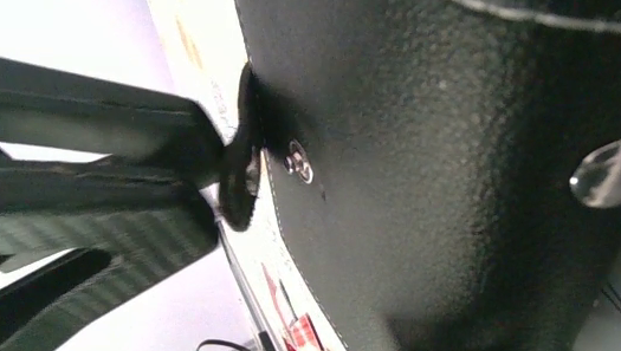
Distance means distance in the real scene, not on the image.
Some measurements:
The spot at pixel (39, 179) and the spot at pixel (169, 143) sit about 2.1 cm from each other.
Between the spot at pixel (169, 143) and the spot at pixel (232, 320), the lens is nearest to the spot at pixel (169, 143).
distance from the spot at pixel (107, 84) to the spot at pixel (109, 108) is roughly 0.5 cm
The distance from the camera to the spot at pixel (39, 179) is 7.2 cm.
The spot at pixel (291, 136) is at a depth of 9.4 cm.
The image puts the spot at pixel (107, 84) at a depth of 8.5 cm.
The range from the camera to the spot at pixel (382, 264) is 7.9 cm.
